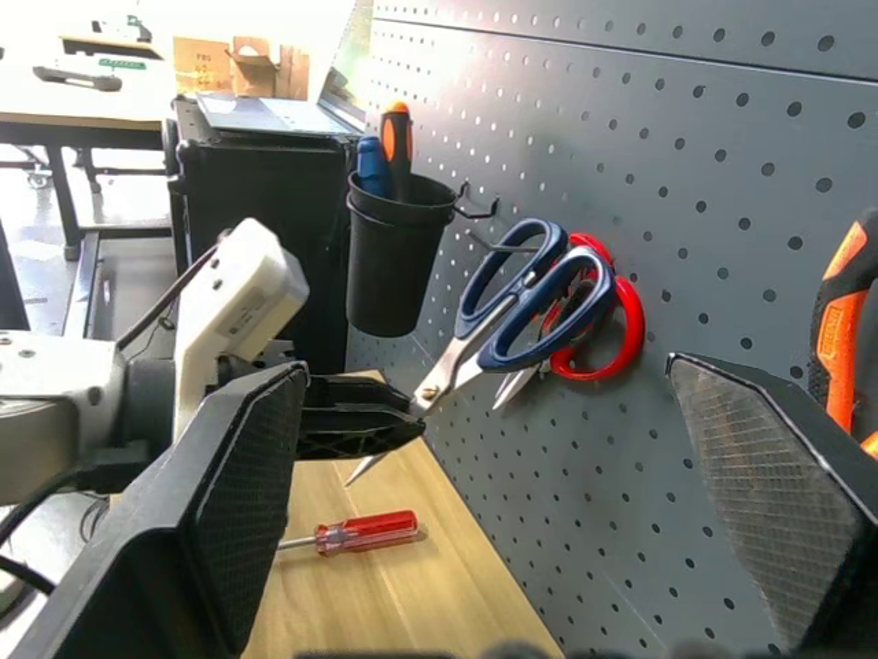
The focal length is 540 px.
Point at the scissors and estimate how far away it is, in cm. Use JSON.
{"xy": [491, 326], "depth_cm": 27.7}
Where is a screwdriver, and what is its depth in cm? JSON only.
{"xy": [354, 534], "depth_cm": 43.3}
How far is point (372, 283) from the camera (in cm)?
40.0
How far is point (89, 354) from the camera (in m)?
0.220
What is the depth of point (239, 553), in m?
0.073
